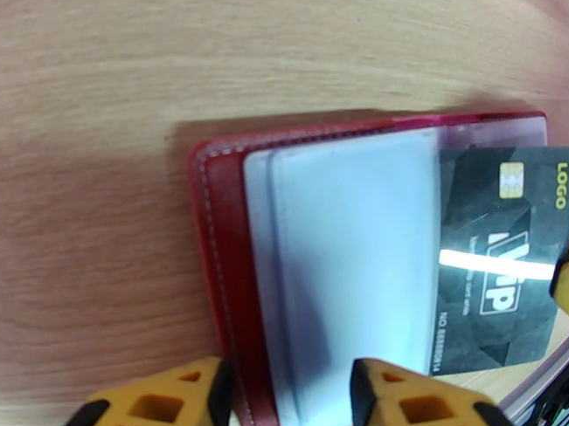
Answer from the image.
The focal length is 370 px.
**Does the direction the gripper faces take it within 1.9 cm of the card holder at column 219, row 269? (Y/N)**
N

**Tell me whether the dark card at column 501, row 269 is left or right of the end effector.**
Right

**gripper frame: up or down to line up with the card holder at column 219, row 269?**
Up

